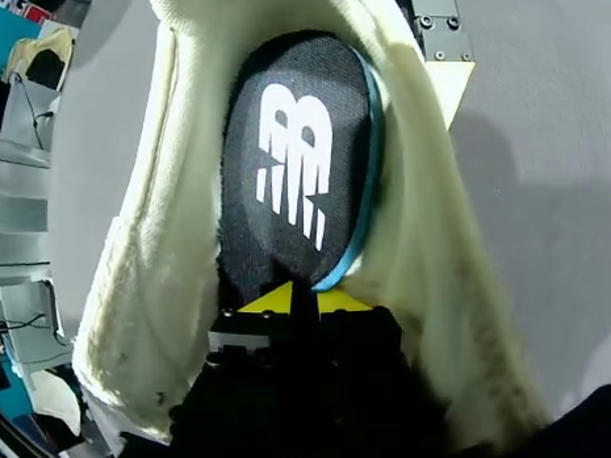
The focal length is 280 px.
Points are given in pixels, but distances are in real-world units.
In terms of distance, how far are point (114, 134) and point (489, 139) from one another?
0.857 feet

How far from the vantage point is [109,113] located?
7.23 inches

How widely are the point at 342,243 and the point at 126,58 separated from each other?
0.805ft

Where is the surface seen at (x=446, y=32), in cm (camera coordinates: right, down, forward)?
(5.4, -7.1, 7.5)

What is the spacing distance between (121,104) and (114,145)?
3.6cm

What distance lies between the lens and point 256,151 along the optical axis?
0.349 ft

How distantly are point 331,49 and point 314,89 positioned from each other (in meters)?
0.018

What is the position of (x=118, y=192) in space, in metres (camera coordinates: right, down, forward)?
(-0.145, -0.023, 0.180)

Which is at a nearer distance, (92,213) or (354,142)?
(354,142)

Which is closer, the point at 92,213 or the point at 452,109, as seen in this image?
the point at 452,109

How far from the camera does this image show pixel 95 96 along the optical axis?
0.631 feet

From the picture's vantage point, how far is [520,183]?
10.7 cm

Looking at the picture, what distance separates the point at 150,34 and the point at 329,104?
0.199 metres

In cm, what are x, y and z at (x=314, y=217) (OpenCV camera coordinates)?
(0.3, -0.5, 10.6)

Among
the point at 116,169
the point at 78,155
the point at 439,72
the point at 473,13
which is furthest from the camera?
the point at 78,155

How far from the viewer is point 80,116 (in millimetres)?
201

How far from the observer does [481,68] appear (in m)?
0.107

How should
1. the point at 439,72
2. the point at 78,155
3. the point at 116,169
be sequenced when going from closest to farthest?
the point at 439,72
the point at 116,169
the point at 78,155

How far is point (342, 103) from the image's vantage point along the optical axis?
9.4cm

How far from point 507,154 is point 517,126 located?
0.017 metres

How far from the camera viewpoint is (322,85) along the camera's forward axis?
0.314 feet

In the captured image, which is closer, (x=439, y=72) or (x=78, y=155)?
(x=439, y=72)

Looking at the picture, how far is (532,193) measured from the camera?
0.105 meters
